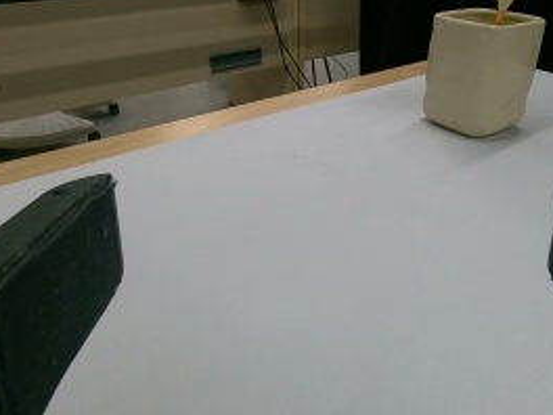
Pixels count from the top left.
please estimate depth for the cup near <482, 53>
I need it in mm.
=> Around 399mm.
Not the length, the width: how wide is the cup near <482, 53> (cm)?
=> I'd put it at 9.4cm.
